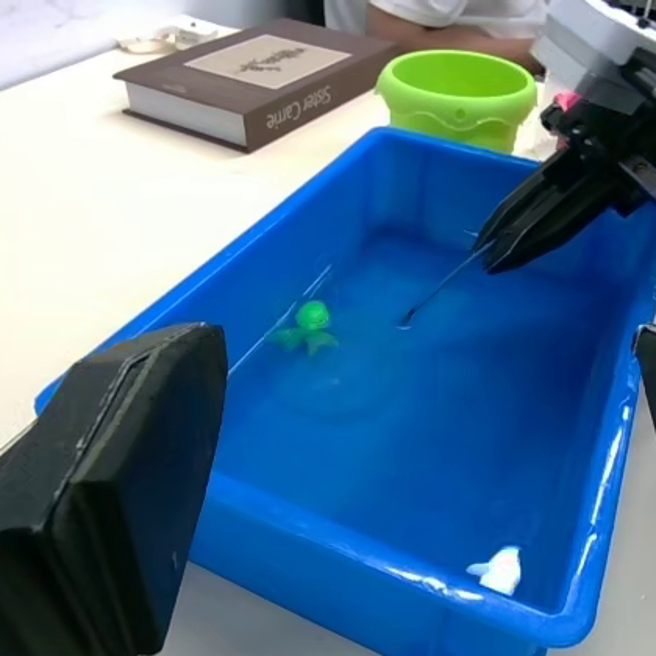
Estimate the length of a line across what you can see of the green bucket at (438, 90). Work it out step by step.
Real size ≈ 10.4 cm
Edges: (380, 76), (530, 112)
Apparent size = √((530 − 380)² + (112 − 76)²) = 154 px
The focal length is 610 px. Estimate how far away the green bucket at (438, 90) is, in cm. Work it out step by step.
Distance = focal length × real size ÷ apparent size = 610 × 10.4 ÷ 154 = 41.2 cm
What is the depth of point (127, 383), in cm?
6.9
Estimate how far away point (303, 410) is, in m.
0.292
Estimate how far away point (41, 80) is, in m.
0.652
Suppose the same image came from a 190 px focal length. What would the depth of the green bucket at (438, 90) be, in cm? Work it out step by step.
Distance = focal length × real size ÷ apparent size = 190 × 10.4 ÷ 154 = 12.8 cm
